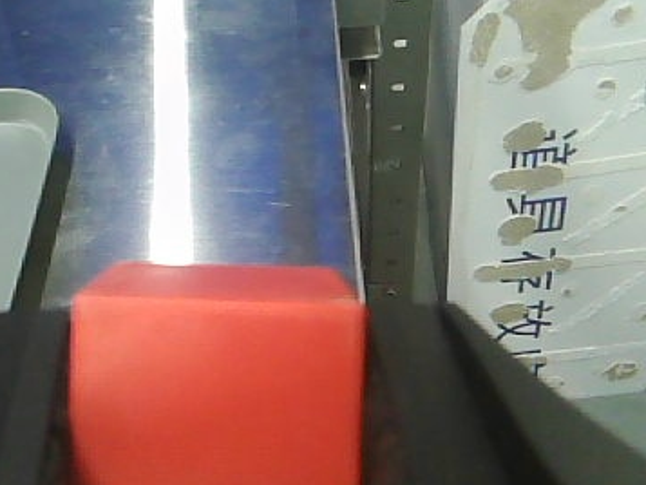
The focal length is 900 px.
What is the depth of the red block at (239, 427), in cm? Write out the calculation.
True size ≈ 3.2 cm
Endpoints: (70, 425), (361, 430)
Size in pixels = √((361 − 70)² + (430 − 425)²) = 291 px
Depth = focal length × true size / size in pixels = 900 × 3.2 / 291 = 9.9 cm
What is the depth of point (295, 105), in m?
0.438
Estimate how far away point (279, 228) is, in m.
0.385
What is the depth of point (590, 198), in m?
0.916
